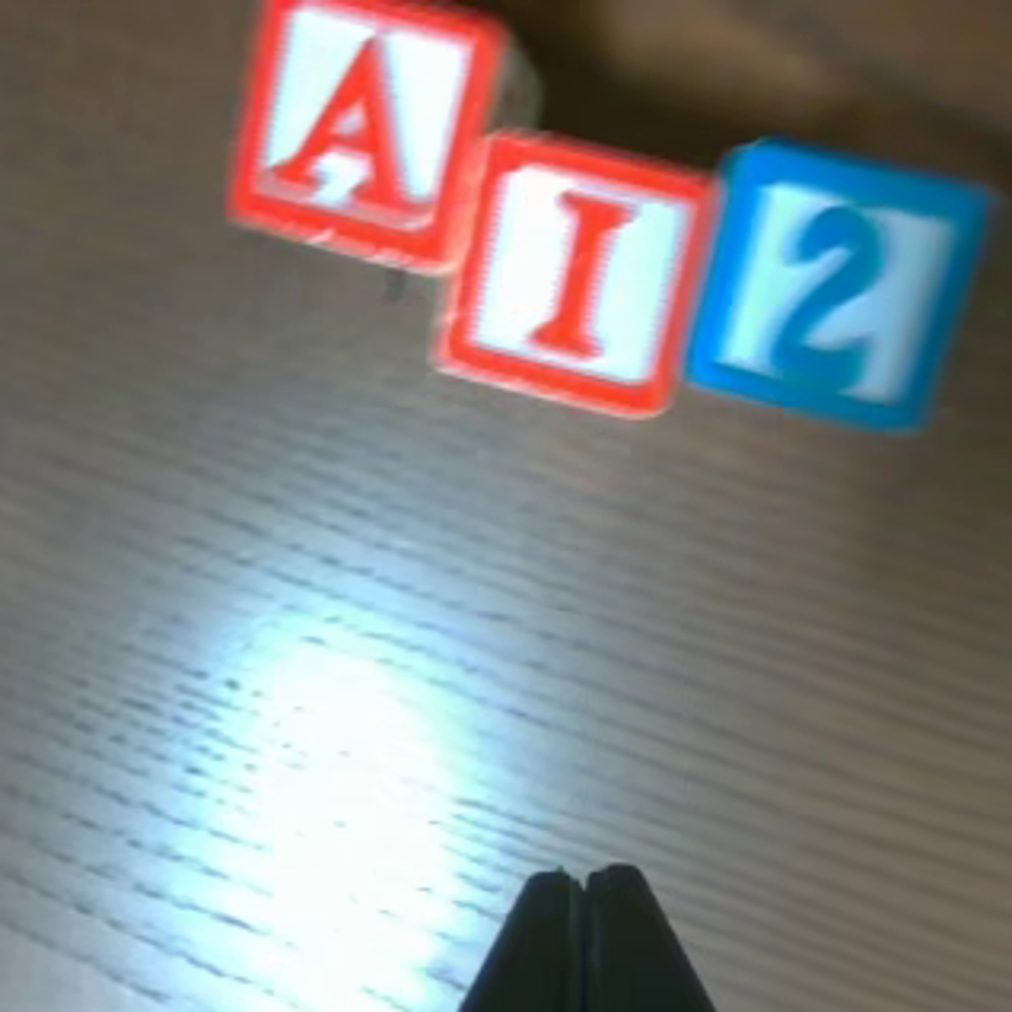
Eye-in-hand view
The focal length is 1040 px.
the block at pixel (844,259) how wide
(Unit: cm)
About 3.0 cm
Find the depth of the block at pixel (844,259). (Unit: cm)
About 12.3 cm
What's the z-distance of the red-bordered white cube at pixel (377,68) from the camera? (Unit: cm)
About 12.4 cm
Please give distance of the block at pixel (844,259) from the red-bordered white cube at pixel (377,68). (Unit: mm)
About 61 mm
